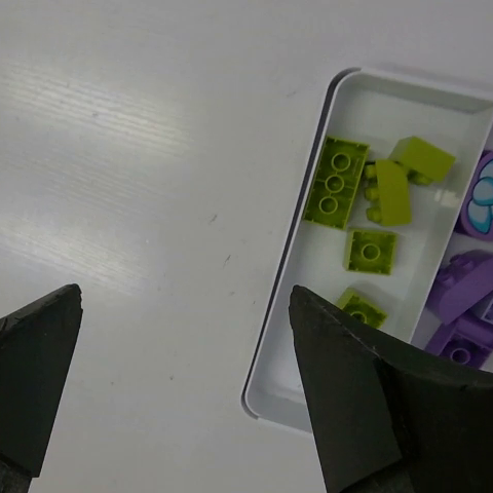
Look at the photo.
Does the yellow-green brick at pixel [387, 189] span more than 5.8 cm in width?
nope
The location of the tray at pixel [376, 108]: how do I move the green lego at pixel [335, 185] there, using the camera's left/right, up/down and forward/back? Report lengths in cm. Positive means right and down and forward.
[+3.2, -5.8, +0.3]
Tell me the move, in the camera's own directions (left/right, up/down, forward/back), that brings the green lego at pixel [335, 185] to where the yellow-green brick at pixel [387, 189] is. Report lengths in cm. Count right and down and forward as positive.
[+3.0, +0.5, -1.8]
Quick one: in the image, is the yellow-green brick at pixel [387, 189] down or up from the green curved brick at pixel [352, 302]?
up
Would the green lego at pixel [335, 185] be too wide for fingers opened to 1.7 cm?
yep
